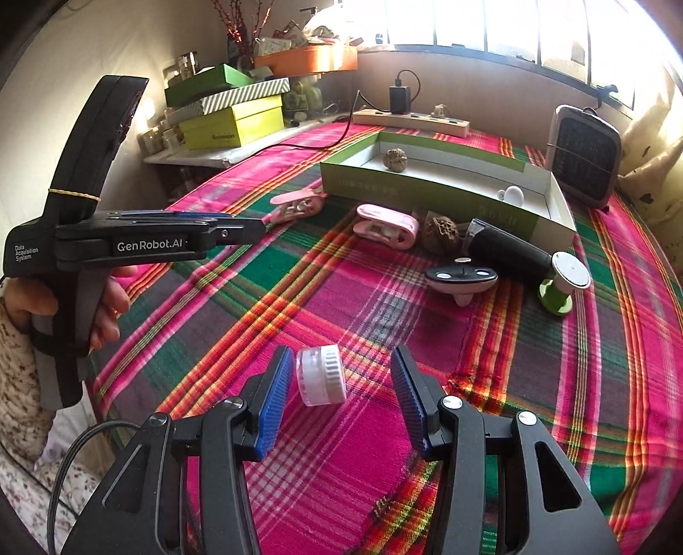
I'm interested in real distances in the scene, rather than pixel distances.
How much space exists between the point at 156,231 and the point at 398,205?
19.1cm

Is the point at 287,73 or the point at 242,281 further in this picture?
the point at 287,73

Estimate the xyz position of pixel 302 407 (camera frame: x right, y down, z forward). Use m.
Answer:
(-0.018, 0.059, 0.118)

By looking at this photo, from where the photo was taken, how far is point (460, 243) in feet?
0.562

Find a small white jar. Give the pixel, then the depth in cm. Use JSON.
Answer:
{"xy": [320, 376], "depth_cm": 10.6}

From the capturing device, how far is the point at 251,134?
48.1cm

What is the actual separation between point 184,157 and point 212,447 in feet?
2.356

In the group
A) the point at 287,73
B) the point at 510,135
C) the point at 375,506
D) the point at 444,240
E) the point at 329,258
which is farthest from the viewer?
the point at 287,73

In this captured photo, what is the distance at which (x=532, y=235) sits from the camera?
165 mm

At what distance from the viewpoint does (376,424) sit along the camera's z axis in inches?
4.28

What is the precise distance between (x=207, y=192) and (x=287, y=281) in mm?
239

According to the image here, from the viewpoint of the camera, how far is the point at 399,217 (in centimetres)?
18.4

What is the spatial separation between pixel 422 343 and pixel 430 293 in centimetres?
3.8

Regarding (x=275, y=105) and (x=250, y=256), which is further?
(x=275, y=105)

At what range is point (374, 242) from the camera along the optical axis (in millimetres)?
200

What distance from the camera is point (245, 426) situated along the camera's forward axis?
7.0 cm

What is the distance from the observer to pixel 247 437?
0.066 m

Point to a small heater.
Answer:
(585, 156)

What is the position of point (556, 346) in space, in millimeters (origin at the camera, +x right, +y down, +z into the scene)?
(136, 38, 119)

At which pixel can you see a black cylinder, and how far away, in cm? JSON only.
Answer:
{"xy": [504, 252], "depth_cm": 15.3}

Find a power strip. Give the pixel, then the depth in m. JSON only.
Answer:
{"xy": [410, 118], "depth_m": 0.448}
